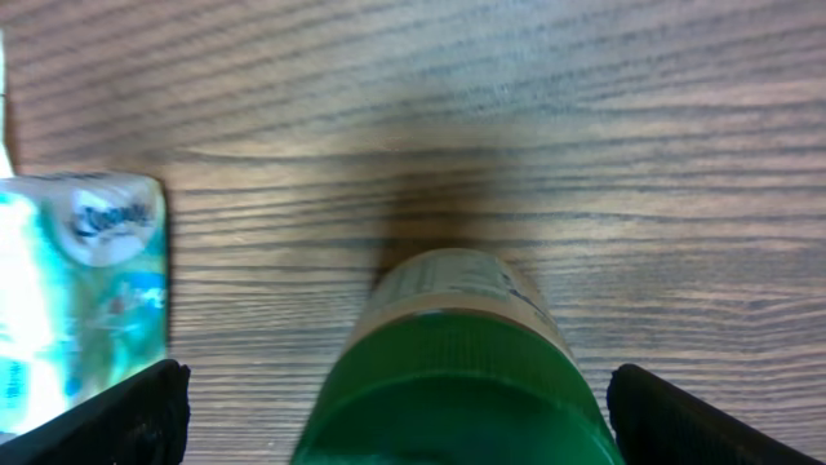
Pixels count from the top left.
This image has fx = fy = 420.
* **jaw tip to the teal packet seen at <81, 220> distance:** 0.105 meters
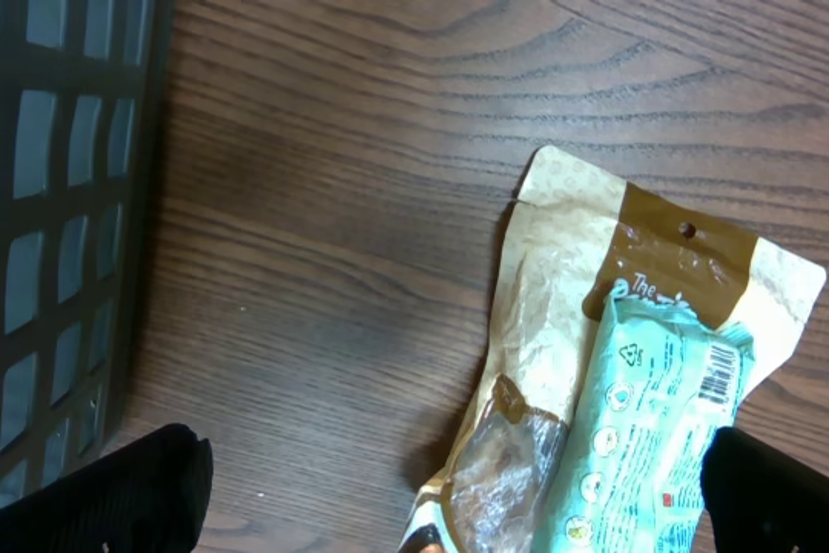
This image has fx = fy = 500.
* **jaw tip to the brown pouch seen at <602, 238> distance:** 0.146 meters
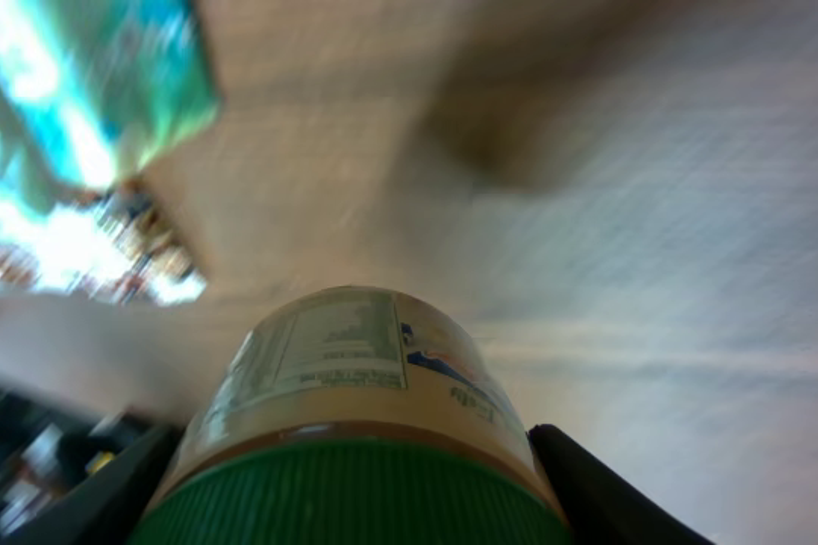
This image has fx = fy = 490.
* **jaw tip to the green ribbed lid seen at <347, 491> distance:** 0.038 meters
